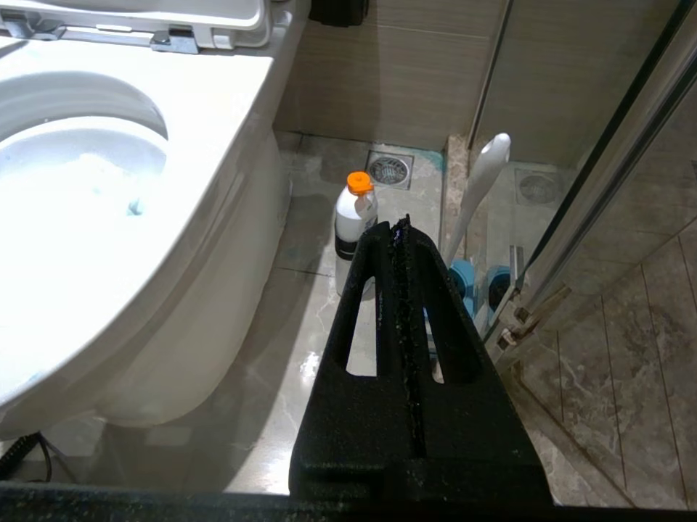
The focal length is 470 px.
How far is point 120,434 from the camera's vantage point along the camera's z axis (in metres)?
0.711

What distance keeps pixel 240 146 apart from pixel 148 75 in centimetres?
14.9

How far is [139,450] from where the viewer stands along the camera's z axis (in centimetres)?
69.6

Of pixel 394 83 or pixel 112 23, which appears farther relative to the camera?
pixel 394 83

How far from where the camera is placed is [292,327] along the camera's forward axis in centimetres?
79.6

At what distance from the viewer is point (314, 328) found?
795 mm

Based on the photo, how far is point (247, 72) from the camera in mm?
525

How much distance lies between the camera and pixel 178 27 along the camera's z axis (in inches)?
20.49

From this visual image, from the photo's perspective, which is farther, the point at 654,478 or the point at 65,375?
the point at 654,478

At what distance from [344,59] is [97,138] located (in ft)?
1.571

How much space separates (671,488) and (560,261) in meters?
0.523

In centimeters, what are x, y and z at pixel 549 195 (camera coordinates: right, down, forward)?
(17.1, -5.6, 39.6)

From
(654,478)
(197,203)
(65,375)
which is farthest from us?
(654,478)

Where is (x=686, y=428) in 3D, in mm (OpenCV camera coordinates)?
(515, 255, 705)

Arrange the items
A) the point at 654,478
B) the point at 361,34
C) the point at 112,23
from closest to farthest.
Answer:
1. the point at 112,23
2. the point at 654,478
3. the point at 361,34

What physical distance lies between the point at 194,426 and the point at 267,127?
0.465m

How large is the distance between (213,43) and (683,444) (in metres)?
0.852

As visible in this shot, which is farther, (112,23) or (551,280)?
(112,23)

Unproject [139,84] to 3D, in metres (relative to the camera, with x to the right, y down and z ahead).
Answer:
(-0.231, -0.196, 0.514)

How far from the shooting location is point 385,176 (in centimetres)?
98.0

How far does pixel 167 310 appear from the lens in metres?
0.435

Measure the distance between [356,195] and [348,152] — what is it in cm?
41.2

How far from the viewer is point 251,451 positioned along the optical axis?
2.268 feet
